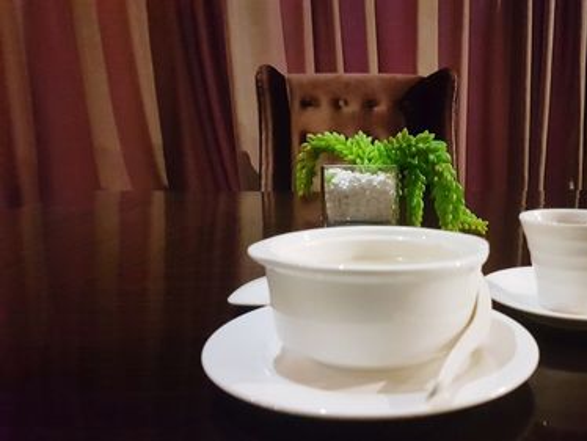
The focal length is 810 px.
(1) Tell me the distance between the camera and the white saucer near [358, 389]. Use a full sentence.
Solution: The white saucer near [358, 389] lies at roughly 38.0 centimetres from the camera.
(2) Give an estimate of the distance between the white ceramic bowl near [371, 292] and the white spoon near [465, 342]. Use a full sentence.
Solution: Between the white ceramic bowl near [371, 292] and the white spoon near [465, 342], the distance is 5.6 centimetres.
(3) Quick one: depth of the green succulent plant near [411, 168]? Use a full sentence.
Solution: The distance between the lens and the green succulent plant near [411, 168] is 69.8 centimetres.
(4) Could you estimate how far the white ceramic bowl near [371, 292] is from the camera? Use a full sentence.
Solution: The picture puts the white ceramic bowl near [371, 292] at a depth of 37.7 centimetres.
